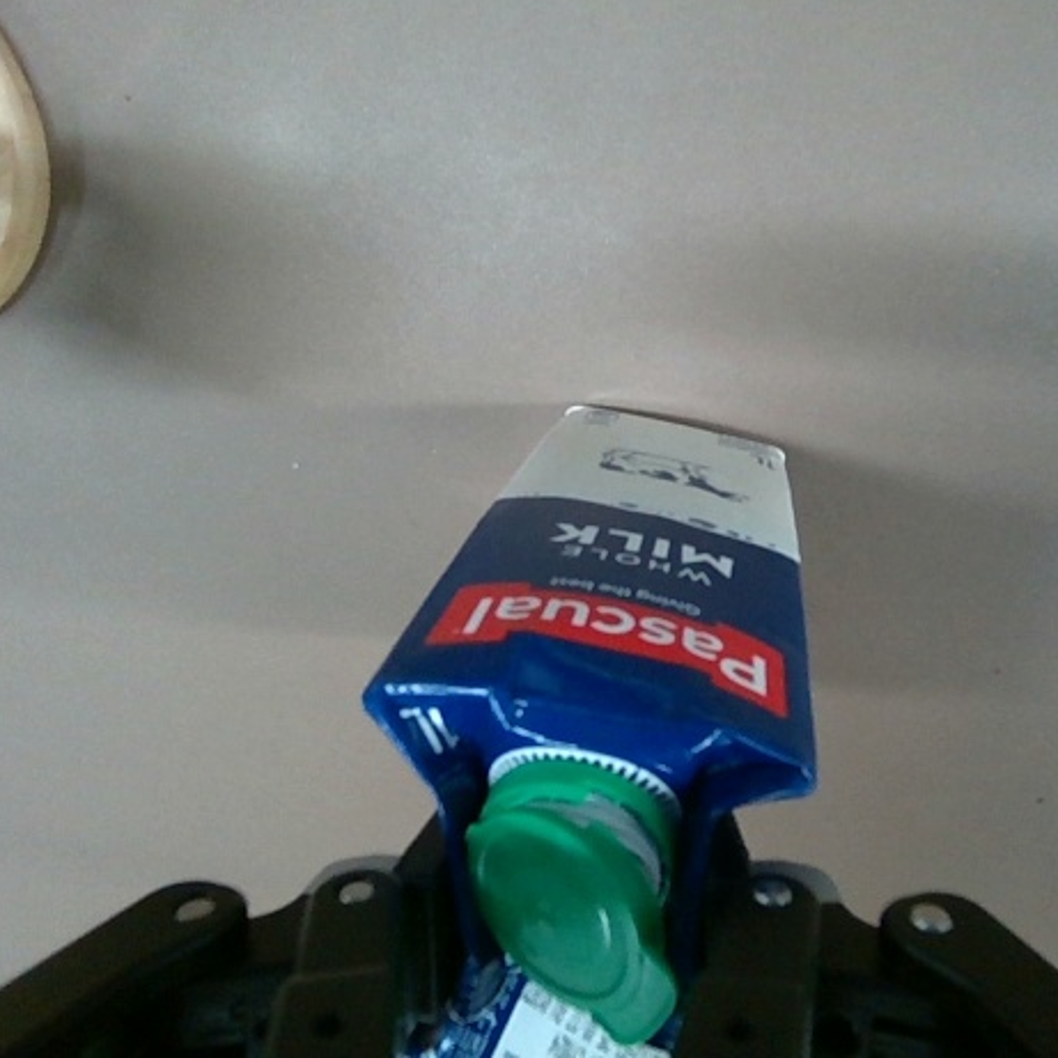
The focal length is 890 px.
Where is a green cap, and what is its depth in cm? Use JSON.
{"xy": [570, 841], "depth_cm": 11.6}
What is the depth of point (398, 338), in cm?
30.6
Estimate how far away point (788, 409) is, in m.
0.304
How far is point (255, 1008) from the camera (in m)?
0.105
